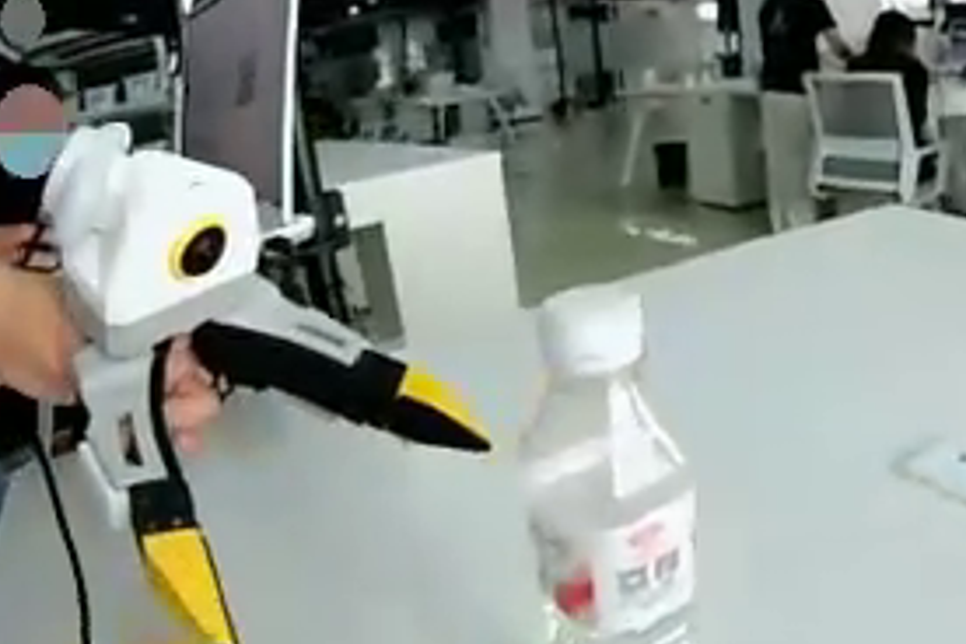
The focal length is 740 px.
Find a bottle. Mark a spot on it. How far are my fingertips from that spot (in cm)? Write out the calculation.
Where the fingertips would meet: at (645, 637), depth ≈ 12.8 cm
Bottle: at (607, 474), depth ≈ 22.8 cm
Forward = object depth - fingertip depth = 22.8 - 12.8 = 10.0 cm
Right of the fingertips ≈ -0.4 cm
Down from the fingertips ≈ -1.2 cm
Total distance = √(forward² + right² + down²) = √(10.0² + (-0.4)² + (-1.2)²) = 10.1 cm
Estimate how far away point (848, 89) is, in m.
2.704
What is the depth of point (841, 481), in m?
0.416
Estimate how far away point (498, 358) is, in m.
0.647
